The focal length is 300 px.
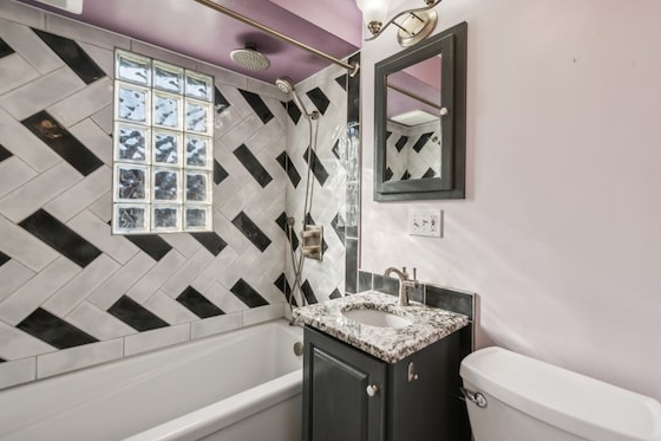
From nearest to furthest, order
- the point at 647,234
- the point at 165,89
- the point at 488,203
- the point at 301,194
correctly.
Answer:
the point at 647,234 < the point at 488,203 < the point at 165,89 < the point at 301,194

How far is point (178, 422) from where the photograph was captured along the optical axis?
108 centimetres

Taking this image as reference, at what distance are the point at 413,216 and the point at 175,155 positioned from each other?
1.37 m

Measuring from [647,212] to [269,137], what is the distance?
1916 millimetres

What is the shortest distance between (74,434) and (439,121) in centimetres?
212

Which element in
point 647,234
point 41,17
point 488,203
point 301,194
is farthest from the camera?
point 301,194

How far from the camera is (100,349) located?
158 cm

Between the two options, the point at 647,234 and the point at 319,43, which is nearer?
the point at 647,234

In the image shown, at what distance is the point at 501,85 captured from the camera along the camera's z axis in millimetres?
1039

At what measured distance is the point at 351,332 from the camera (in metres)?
0.97

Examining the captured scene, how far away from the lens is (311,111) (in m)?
1.95

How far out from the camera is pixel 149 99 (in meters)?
1.66

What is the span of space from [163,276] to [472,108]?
5.77 feet

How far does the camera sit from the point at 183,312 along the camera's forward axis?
1.81 m

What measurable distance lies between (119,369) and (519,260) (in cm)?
190

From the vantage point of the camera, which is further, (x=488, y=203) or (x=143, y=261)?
(x=143, y=261)

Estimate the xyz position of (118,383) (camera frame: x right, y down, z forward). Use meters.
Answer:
(-1.04, 0.80, 1.59)

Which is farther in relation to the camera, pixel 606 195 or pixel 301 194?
pixel 301 194

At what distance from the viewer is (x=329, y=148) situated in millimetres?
1831

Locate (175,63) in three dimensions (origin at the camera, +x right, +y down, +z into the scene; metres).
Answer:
(-0.87, -0.89, 1.72)

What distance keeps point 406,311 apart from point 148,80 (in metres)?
1.76

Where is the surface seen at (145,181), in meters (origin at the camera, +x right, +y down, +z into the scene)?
(-0.99, -0.21, 1.67)

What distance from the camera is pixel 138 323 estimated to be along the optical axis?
167cm
